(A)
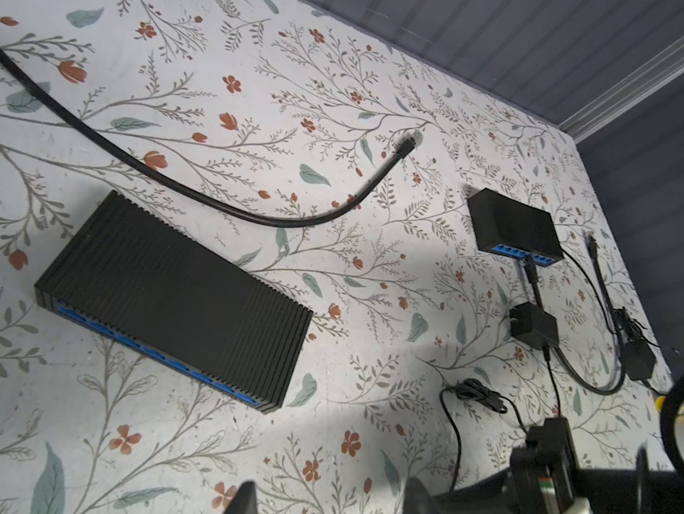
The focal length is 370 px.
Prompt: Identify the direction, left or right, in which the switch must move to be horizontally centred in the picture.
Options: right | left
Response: right

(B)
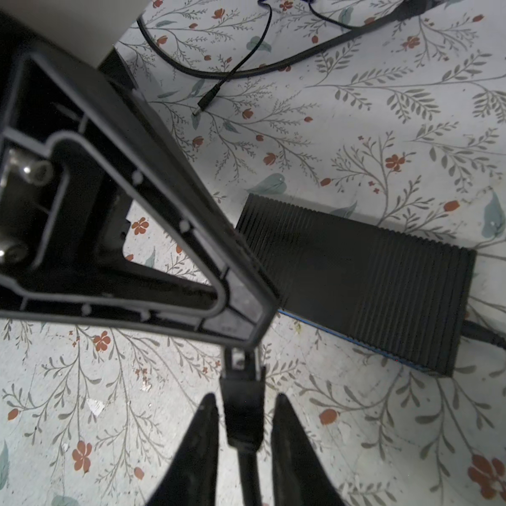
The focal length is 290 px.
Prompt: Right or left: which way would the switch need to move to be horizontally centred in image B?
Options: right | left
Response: left

